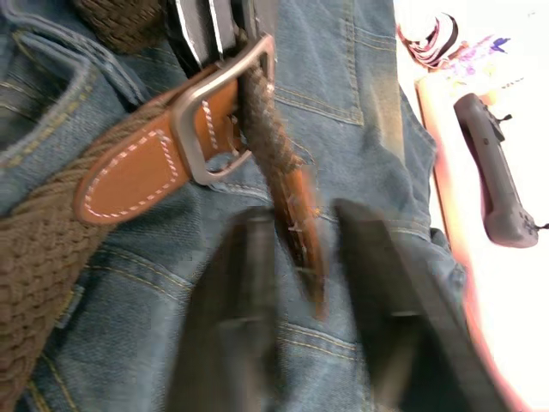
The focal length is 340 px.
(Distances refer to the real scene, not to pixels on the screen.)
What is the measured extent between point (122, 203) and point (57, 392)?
0.071m

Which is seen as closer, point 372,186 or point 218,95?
point 218,95

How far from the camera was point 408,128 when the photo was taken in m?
0.390

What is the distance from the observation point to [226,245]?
0.077 meters

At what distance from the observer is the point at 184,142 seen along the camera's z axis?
89 mm

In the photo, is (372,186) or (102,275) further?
(372,186)

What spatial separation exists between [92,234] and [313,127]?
0.189m

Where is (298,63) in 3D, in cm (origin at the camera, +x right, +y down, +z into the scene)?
(1.8, -10.4, 25.3)

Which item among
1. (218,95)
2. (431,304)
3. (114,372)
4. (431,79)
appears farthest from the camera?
(431,79)

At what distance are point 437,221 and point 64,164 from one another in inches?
15.86

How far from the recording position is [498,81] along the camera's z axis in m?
0.483

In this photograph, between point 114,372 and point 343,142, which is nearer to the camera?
point 114,372

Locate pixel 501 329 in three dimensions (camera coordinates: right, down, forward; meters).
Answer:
(0.245, 0.136, 0.361)

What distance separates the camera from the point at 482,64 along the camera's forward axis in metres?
0.476

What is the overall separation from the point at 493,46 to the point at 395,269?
1.764 ft

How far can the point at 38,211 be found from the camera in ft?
0.245

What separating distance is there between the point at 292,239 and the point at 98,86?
0.245 feet

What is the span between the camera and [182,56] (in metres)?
0.102

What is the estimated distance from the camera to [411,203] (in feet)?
0.911

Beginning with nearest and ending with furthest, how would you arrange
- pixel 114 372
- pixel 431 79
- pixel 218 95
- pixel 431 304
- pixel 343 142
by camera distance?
pixel 431 304, pixel 218 95, pixel 114 372, pixel 343 142, pixel 431 79

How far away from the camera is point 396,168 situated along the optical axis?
290mm

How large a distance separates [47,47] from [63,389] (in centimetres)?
10.7

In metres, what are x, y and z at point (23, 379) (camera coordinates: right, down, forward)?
(-0.056, 0.039, 0.075)
